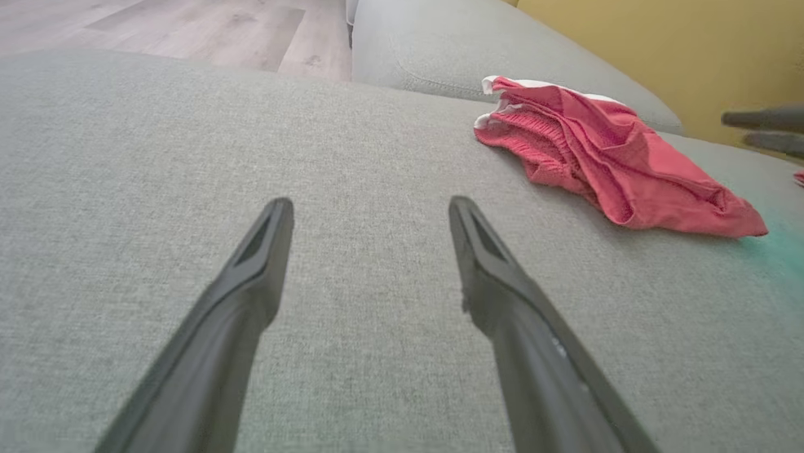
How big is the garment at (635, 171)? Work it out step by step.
Physical size ≈ 20.5 cm
Edges: (499, 104), (762, 234)
Size in pixels = sqrt((762 - 499)^2 + (234 - 104)^2) = 293 px
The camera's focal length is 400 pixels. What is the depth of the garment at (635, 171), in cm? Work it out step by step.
Distance from the camera = focal length * physical size / size in pixels = 400 * 20.5 / 293 = 28.0 cm
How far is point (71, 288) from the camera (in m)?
0.17
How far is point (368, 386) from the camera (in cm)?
15.6
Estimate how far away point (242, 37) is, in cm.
164.8
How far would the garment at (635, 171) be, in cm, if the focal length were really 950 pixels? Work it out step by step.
Distance from the camera = focal length * physical size / size in pixels = 950 * 20.5 / 293 = 66.5 cm
